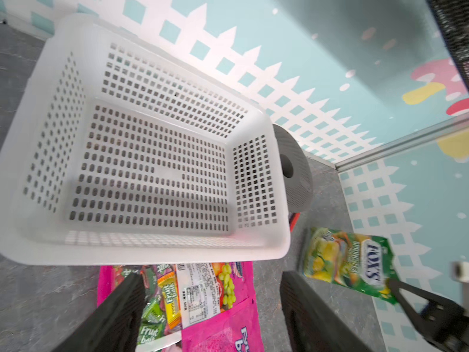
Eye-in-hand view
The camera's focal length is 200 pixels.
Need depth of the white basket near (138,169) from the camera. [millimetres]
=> 332
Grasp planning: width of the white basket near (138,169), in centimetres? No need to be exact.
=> 38
